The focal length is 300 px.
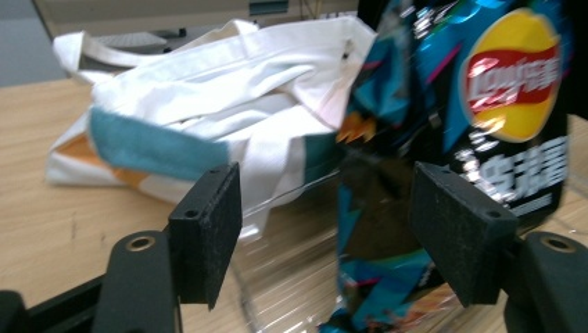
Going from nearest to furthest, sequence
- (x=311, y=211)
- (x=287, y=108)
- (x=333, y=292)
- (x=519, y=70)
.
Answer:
(x=519, y=70) < (x=333, y=292) < (x=311, y=211) < (x=287, y=108)

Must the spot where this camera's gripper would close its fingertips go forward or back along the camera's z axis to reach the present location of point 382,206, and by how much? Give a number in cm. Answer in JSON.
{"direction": "forward", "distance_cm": 3.6}

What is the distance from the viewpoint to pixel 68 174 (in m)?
0.27

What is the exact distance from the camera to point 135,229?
0.25 m

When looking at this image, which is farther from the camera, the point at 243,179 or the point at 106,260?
the point at 106,260

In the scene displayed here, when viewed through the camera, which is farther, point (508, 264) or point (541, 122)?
point (541, 122)

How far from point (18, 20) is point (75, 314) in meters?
1.44

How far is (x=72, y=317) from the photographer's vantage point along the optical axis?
0.198ft

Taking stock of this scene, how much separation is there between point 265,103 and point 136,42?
5.388ft

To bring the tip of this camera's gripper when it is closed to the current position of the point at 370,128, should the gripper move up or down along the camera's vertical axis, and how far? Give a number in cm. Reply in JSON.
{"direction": "up", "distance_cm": 2.8}

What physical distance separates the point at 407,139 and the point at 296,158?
71 millimetres

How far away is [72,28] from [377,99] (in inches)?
57.13

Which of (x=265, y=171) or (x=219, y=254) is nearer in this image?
(x=219, y=254)

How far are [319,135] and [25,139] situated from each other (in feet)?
1.10

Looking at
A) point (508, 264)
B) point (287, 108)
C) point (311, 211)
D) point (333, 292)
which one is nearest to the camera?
point (508, 264)

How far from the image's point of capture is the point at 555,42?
0.14 meters

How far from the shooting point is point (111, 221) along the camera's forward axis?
0.840 ft

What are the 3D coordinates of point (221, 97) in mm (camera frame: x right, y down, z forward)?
(-86, -81, 352)

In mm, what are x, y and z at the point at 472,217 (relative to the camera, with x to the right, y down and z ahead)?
(42, 12, 71)

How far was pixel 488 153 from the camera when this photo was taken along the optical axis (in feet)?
0.47

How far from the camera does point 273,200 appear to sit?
0.615 feet

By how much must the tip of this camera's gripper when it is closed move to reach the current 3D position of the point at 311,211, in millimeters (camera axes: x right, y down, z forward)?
(6, 34, 166)

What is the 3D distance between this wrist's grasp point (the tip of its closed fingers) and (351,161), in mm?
57

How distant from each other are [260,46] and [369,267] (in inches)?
11.75

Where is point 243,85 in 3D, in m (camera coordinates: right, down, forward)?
(-0.061, -0.098, 0.363)

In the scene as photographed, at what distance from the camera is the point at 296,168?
194 mm

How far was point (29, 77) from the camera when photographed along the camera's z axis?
1.14 metres
